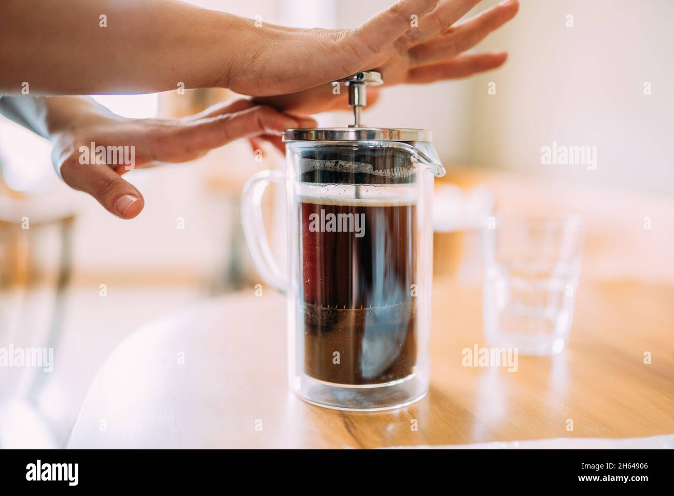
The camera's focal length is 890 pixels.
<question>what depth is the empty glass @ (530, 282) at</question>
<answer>The z-distance from the camera to the empty glass @ (530, 282) is 30.5 inches.</answer>
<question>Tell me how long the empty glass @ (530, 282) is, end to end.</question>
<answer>The longest visible dimension of the empty glass @ (530, 282) is 4.6 inches.</answer>
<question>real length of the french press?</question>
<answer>In the real world, the longest dimension of the french press is about 9.1 inches.</answer>
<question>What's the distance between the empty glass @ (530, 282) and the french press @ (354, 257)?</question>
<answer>distance from the empty glass @ (530, 282) to the french press @ (354, 257) is roughly 8.9 inches</answer>
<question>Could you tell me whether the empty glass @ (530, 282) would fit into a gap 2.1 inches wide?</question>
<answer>No.</answer>
